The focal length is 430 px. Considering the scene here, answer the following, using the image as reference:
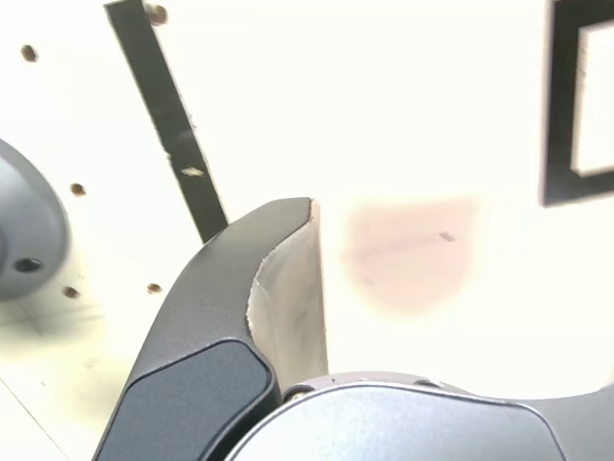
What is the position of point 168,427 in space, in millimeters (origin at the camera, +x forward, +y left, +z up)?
(61, 20, -28)

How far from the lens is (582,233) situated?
245 mm

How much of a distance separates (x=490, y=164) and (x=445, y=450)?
0.201 m

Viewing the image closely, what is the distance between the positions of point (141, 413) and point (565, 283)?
27.1 centimetres

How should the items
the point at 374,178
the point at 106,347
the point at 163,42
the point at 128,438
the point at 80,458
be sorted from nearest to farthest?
the point at 128,438 → the point at 163,42 → the point at 374,178 → the point at 106,347 → the point at 80,458

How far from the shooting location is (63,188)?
0.755 ft

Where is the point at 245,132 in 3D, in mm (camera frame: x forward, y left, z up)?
(217, 30, 49)

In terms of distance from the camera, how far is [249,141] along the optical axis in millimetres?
219

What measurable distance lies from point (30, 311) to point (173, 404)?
257 mm

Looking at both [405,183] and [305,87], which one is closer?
[305,87]

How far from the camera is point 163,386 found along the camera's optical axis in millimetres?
67

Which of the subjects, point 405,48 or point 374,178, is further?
point 374,178

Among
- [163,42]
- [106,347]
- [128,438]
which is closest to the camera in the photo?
[128,438]

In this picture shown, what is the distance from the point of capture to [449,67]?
203mm

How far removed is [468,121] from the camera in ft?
0.705

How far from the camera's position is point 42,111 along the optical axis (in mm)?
212

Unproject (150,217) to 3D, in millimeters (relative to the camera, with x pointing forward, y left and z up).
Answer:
(239, 86, 7)

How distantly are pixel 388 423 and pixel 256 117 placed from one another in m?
0.182

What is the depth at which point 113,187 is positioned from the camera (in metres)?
0.230

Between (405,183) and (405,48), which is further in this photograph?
(405,183)

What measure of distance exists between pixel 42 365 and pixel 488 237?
11.88 inches

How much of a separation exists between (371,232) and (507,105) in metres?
0.095

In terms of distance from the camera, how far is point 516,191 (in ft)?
0.763
